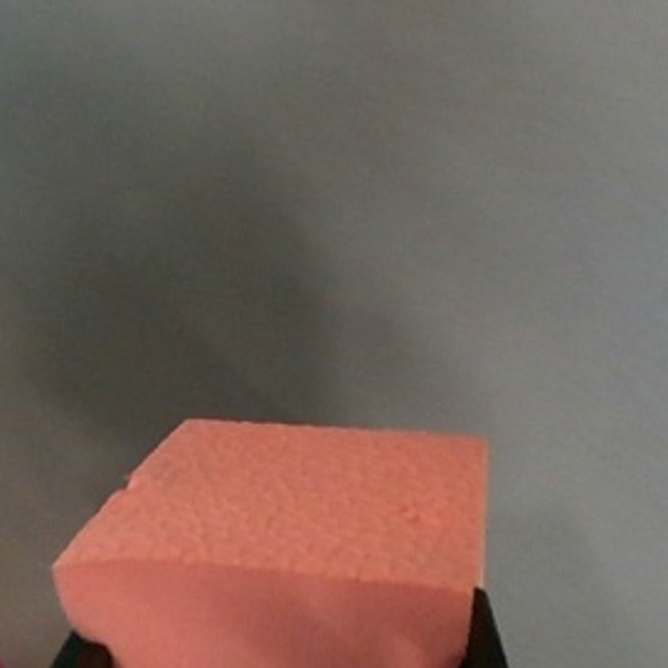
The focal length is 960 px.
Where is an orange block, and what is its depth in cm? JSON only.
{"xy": [287, 541], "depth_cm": 13.4}
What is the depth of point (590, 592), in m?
0.268
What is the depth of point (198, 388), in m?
0.289
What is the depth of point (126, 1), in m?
0.288
